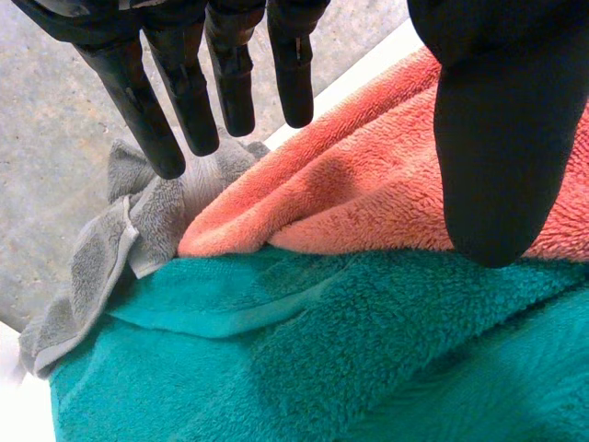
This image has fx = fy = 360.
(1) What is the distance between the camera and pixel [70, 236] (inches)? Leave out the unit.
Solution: 20.7
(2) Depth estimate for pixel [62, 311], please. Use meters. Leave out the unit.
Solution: 0.364
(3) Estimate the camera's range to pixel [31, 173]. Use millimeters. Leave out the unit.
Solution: 491
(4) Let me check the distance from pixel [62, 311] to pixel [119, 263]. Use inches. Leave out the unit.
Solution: 4.1
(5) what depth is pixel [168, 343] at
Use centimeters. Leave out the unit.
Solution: 26.0
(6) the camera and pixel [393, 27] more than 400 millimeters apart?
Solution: yes
